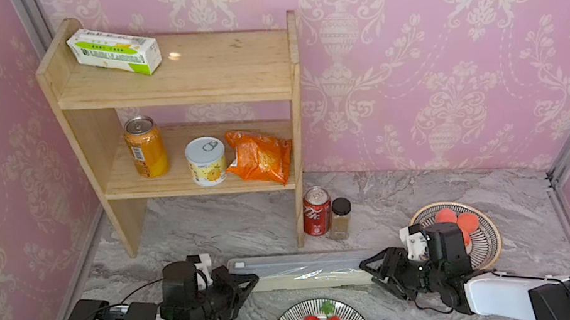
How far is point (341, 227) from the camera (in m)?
1.057
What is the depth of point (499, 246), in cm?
104.5
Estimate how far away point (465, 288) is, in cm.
73.5
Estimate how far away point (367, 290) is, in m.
1.013
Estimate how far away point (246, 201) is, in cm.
117.5
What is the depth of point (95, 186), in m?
0.886
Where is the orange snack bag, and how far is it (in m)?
(257, 158), 0.900 m
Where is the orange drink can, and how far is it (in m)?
(147, 144), 0.852 m
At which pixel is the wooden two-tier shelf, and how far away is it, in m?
(87, 106), 0.742 m
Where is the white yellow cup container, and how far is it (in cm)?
(207, 159), 88.0 cm
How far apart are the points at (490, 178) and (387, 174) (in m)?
0.270
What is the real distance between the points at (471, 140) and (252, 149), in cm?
59.4
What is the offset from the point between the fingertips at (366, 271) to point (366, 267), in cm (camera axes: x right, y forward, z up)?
-0.5, -3.8, 1.2
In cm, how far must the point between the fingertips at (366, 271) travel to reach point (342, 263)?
5.5
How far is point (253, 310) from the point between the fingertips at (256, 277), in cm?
7.8
